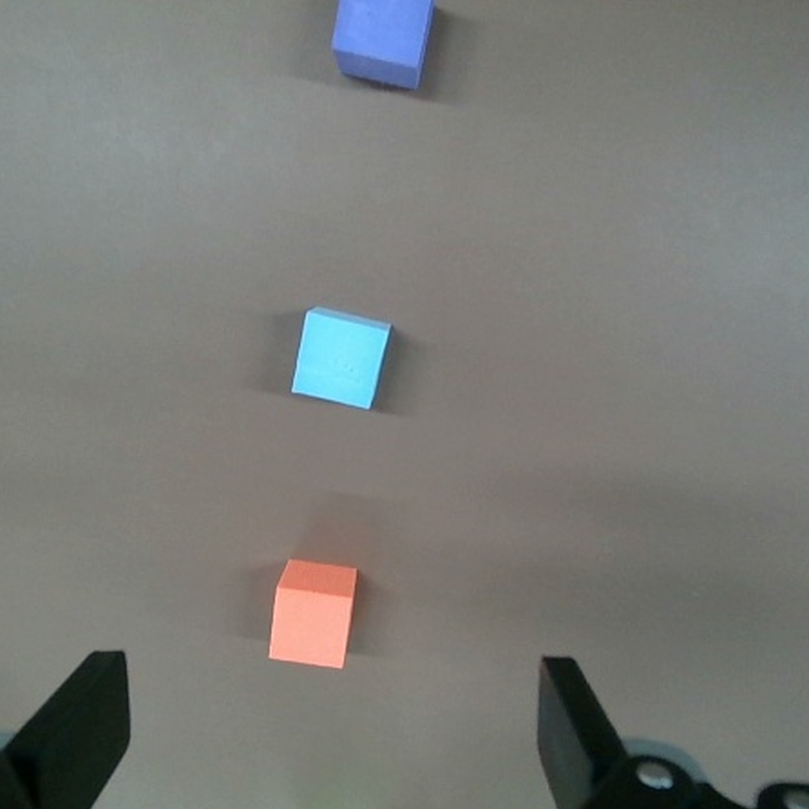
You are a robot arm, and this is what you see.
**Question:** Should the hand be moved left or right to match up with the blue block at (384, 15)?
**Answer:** right

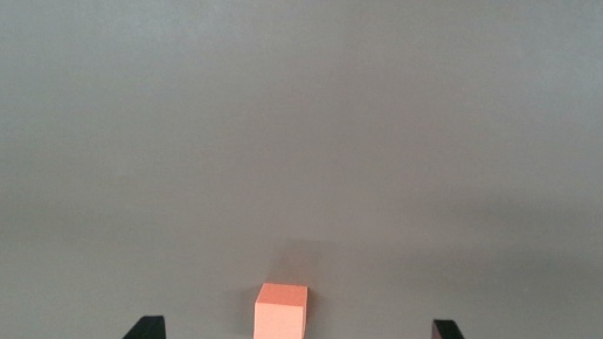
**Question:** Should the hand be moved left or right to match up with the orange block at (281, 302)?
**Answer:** left

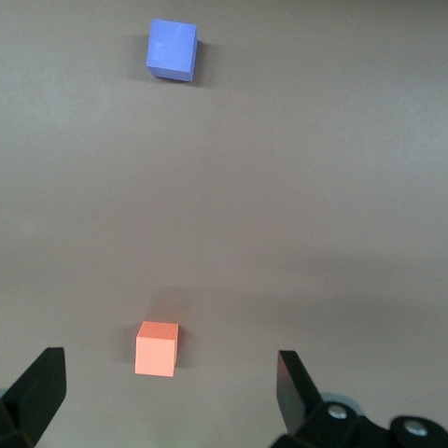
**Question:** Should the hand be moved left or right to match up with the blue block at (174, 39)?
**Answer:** left

